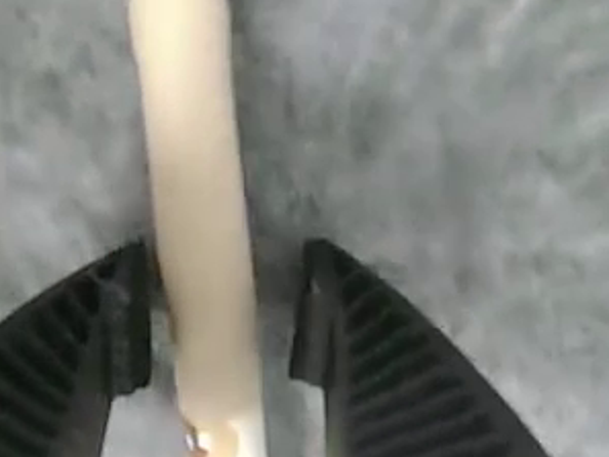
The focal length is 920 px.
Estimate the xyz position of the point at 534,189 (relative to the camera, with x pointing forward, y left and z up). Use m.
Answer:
(0.123, -0.030, 0.005)

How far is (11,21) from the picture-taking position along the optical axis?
110mm

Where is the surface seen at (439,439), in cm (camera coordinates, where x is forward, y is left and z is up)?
(9.9, -1.4, -2.1)

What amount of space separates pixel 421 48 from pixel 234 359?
0.157 ft

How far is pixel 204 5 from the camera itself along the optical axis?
4.15 inches

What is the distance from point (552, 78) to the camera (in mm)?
117

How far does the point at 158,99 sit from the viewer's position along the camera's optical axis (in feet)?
0.359

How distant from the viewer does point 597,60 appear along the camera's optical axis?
116 mm

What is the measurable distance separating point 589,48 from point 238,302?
0.055 metres

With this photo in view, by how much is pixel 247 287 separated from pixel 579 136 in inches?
1.84

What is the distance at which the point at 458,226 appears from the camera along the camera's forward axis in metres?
0.125

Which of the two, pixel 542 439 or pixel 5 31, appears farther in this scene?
pixel 542 439

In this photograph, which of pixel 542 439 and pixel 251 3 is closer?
pixel 251 3

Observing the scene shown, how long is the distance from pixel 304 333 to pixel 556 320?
0.119 feet

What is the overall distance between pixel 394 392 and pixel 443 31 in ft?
0.142

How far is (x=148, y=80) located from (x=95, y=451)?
0.146 ft

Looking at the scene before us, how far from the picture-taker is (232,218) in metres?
0.118

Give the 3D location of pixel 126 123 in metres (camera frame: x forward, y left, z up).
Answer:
(0.117, 0.023, 0.013)

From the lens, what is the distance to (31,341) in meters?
0.107

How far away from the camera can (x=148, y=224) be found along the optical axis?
124 millimetres
